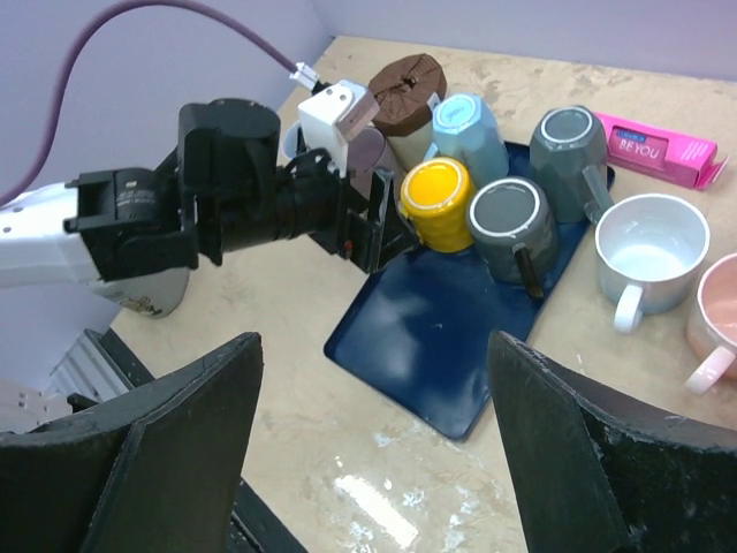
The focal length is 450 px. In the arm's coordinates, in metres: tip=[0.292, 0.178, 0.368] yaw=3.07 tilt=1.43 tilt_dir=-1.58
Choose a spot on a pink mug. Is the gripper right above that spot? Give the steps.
Pink mug: pixel (720, 296)
Where the gripper would land: (525, 478)
Gap right in the picture ≈ 0.197 m
Gap up in the picture ≈ 0.134 m
Picture right, in the arm's axes = (cos(yaw), sin(yaw)) = (cos(3.07), sin(3.07)) = (-0.997, 0.072)
Picture up, in the arm's axes = (-sin(yaw), cos(yaw)) = (-0.072, -0.997)
Move = gap right · picture right + gap up · picture up = 0.197 · (-0.997, 0.072) + 0.134 · (-0.072, -0.997) = (-0.206, -0.119) m
Goal = tip + move = (0.292, 0.178) + (-0.206, -0.119) = (0.086, 0.059) m
Distance to move = √((-0.206)² + (-0.119)²) = 0.238 m
Lined up (within 0.02 m)? 0.238 ≥ 0.02, so no
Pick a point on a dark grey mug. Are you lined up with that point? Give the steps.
Dark grey mug: pixel (513, 227)
Where the gripper would land: (525, 478)
Gap right in the picture ≈ 0.037 m, ignoring height (the point only appears left of the landing spot because of the viewpoint)
Gap up in the picture ≈ 0.217 m
Picture right, in the arm's axes = (cos(yaw), sin(yaw)) = (cos(3.07), sin(3.07)) = (-0.997, 0.072)
Picture up, in the arm's axes = (-sin(yaw), cos(yaw)) = (-0.072, -0.997)
Move = gap right · picture right + gap up · picture up = 0.037 · (-0.997, 0.072) + 0.217 · (-0.072, -0.997) = (-0.053, -0.214) m
Goal = tip + move = (0.292, 0.178) + (-0.053, -0.214) = (0.239, -0.036) m
Distance to move = √((-0.053)² + (-0.214)²) = 0.220 m
Lined up (within 0.02 m)? 0.220 ≥ 0.02, so no
